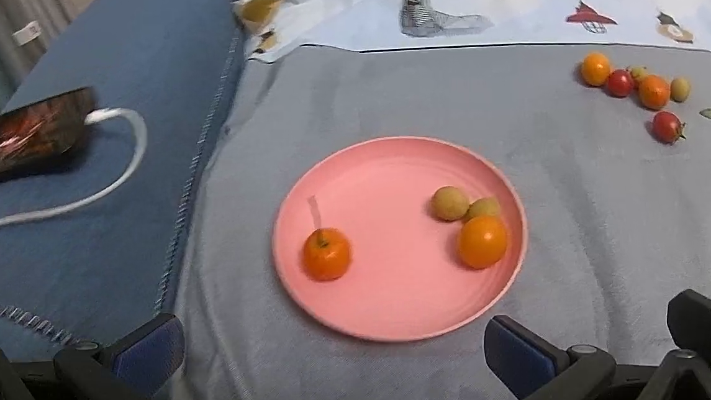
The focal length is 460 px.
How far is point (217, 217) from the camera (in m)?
0.40
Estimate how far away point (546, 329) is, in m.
0.30
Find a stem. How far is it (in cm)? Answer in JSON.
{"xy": [317, 214], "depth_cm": 39.7}
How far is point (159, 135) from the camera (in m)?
0.37
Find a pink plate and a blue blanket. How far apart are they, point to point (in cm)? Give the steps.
Pink plate: at (387, 313), depth ≈ 33.4 cm
Blue blanket: at (114, 139), depth ≈ 31.0 cm
Difference in the image plane ≈ 23.8 cm
Depth difference = 33.4 - 31.0 = 2.4 cm
Distance = √(difference in the image plane² + depth difference²) = √(23.8² + 2.4²) = 23.9 cm
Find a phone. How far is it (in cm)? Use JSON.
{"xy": [15, 139], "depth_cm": 28.0}
